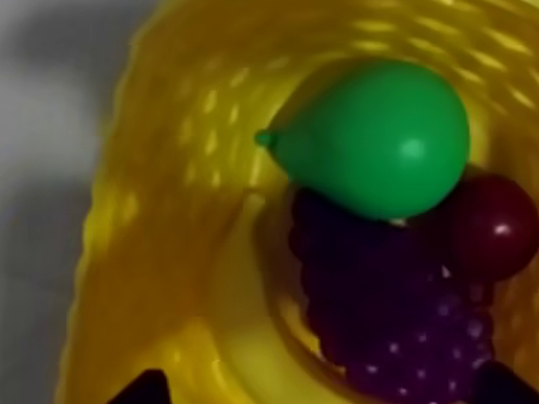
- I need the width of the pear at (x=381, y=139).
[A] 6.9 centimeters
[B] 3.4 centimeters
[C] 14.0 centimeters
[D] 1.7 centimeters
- [A]
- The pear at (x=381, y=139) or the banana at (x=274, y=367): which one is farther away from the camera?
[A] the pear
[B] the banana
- [B]
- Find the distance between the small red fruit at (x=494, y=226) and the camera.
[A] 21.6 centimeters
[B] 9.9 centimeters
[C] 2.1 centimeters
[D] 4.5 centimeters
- [A]
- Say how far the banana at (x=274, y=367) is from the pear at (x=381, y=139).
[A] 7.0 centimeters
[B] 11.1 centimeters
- [B]
